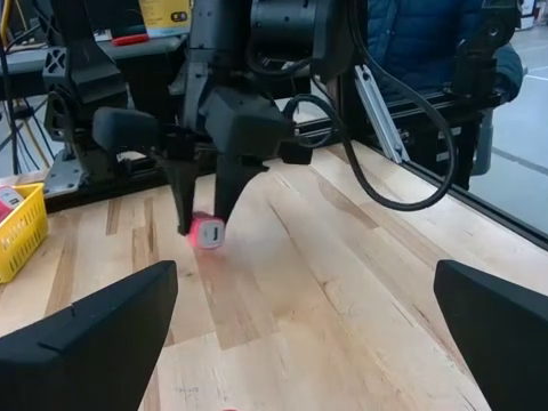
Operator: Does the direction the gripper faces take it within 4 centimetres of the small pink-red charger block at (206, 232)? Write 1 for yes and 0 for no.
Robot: 0
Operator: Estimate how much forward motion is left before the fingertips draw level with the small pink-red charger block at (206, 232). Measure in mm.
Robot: 211 millimetres or so.
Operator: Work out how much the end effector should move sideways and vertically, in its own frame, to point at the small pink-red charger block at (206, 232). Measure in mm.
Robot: The gripper should go 73 millimetres to the left and 79 millimetres down.
